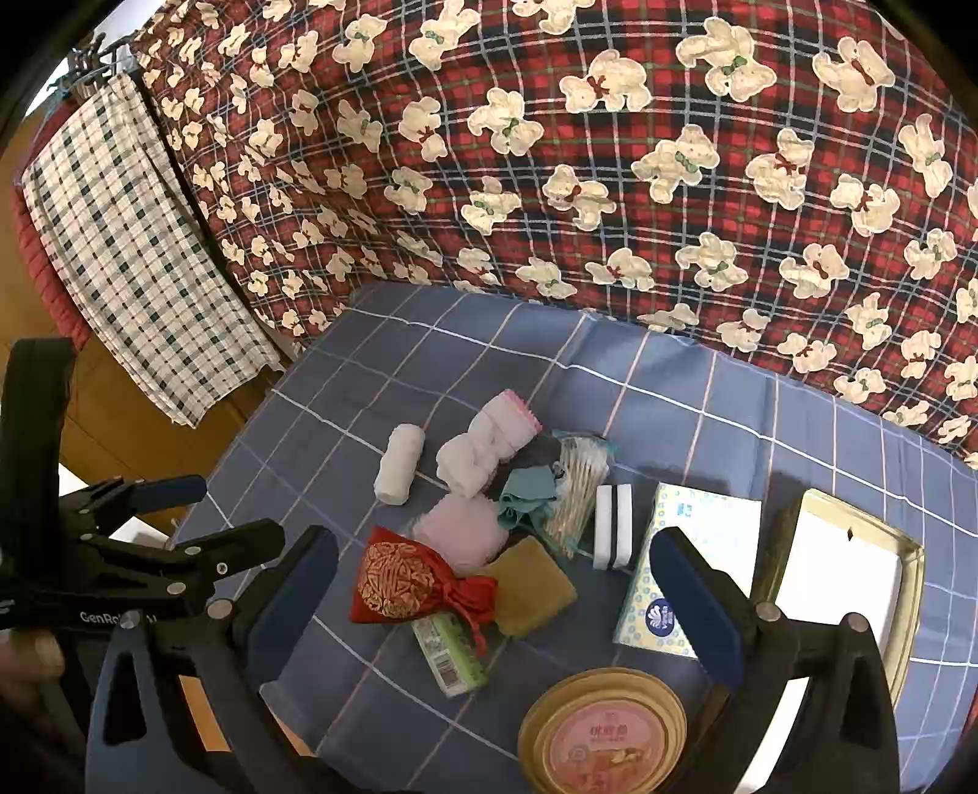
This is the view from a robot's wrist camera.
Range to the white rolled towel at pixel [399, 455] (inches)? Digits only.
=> 14.2
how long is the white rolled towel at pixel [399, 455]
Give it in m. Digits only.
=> 0.085
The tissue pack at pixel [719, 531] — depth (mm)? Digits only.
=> 235
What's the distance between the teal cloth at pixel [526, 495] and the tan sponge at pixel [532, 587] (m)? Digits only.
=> 0.072
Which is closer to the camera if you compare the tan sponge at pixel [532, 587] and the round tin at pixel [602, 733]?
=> round tin
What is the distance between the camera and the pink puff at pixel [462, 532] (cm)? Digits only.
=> 30.2
